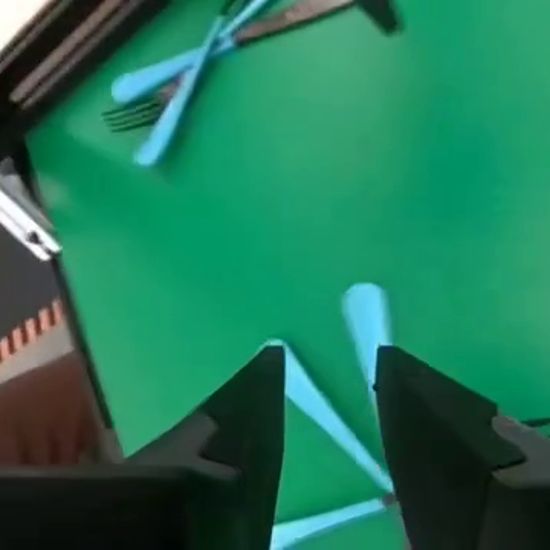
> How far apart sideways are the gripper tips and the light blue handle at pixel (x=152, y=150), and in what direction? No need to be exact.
left: 10 centimetres
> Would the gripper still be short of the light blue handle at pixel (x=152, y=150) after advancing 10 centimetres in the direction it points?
yes
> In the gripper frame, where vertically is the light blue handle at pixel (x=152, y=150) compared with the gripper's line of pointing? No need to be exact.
up: 2 centimetres
